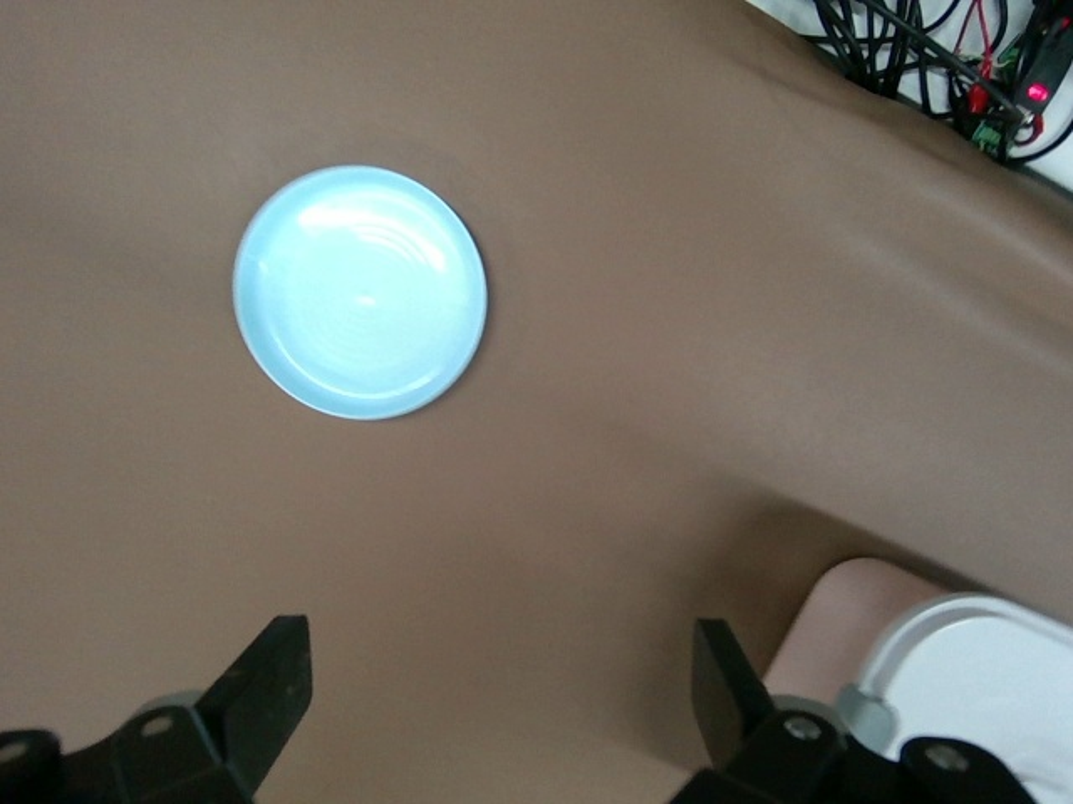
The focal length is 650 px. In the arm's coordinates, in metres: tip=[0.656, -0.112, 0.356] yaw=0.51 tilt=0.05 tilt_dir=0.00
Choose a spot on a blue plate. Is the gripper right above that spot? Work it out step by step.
Blue plate: at (359, 275)
Going straight down, the gripper lands at: (511, 438)
Error right in the picture ≈ -0.111 m
Error up in the picture ≈ 0.129 m
Picture right, in the arm's axes = (cos(yaw), sin(yaw)) = (cos(0.51), sin(0.51)) = (0.873, 0.488)
Picture up, in the arm's axes = (-sin(yaw), cos(yaw)) = (-0.488, 0.873)
Move = error right × picture right + error up × picture up = -0.111 × (0.873, 0.488) + 0.129 × (-0.488, 0.873) = (-0.160, 0.058) m
Goal = tip + move = (0.656, -0.112) + (-0.160, 0.058) = (0.496, -0.054) m
Length of the move = √((-0.160)² + 0.058²) = 0.170 m
Lined up (within 0.02 m)? 0.170 ≥ 0.02, so no
